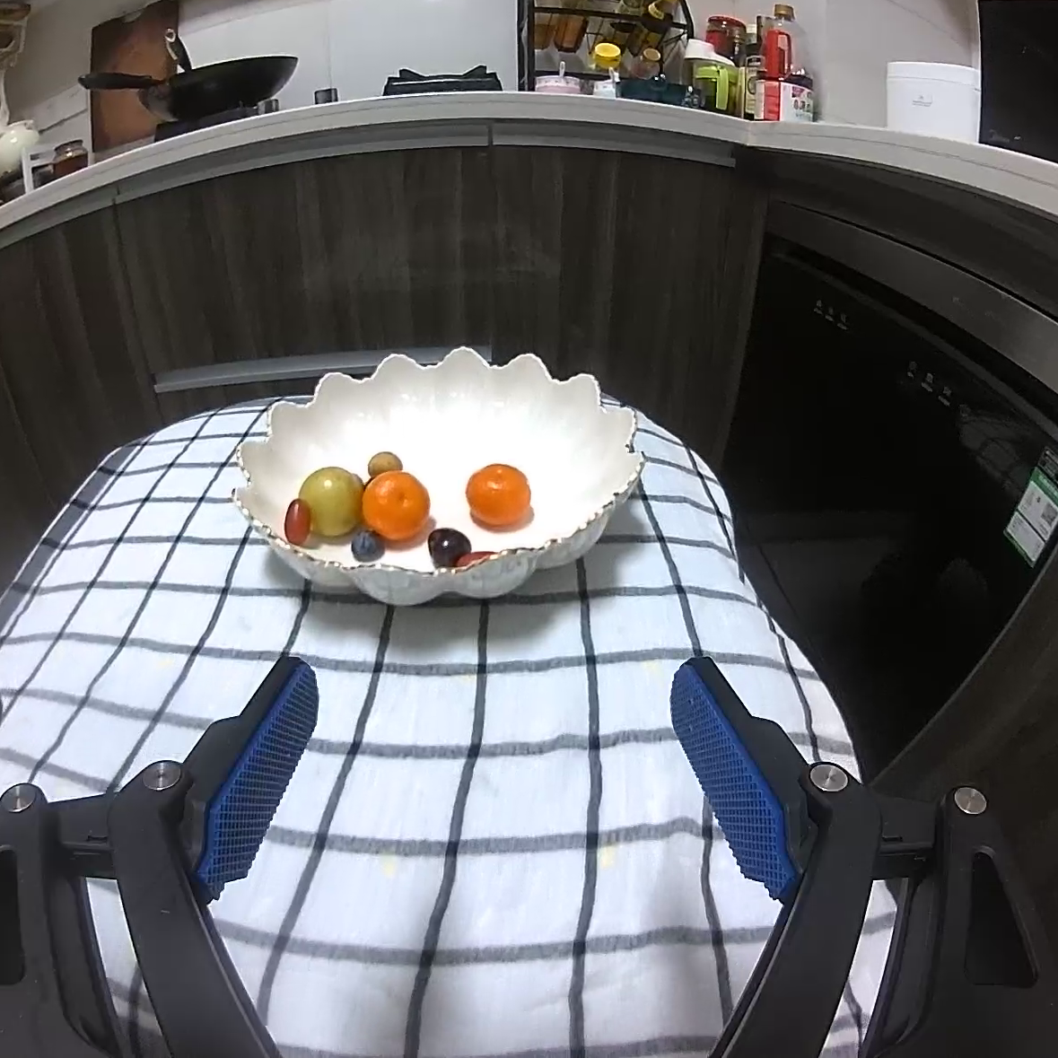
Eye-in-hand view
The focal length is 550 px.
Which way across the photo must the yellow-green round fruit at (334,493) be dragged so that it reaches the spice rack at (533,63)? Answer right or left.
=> right
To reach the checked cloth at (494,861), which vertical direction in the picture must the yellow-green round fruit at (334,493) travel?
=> down
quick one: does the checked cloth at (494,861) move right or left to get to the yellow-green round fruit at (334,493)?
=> left
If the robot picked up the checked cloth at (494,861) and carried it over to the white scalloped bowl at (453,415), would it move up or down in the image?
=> up
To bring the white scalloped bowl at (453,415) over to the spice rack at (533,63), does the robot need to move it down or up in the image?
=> up
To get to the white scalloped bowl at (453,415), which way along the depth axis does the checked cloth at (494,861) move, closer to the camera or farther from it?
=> farther
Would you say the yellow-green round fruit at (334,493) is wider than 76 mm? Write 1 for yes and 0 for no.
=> 0
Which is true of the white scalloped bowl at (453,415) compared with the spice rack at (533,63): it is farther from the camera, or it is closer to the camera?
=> closer
